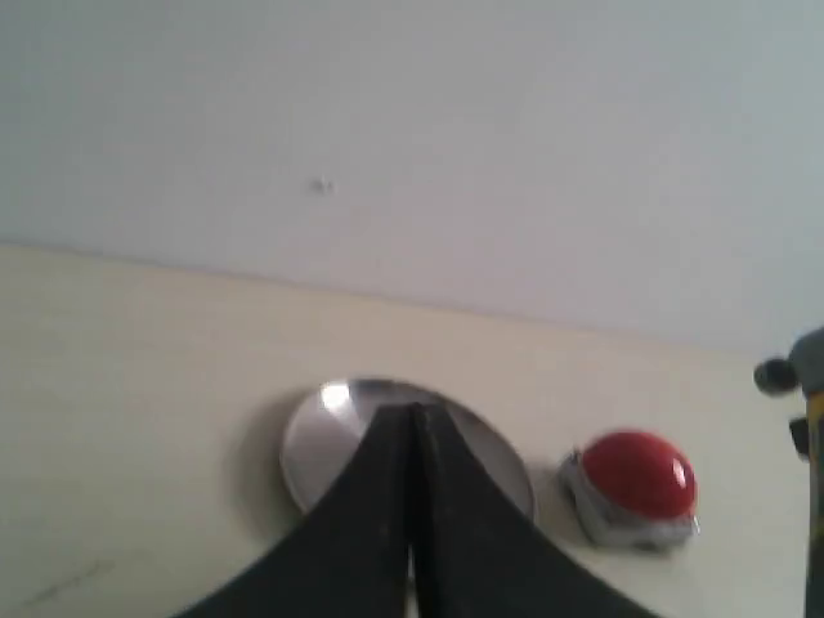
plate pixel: (322, 430)
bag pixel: No bag in this image.
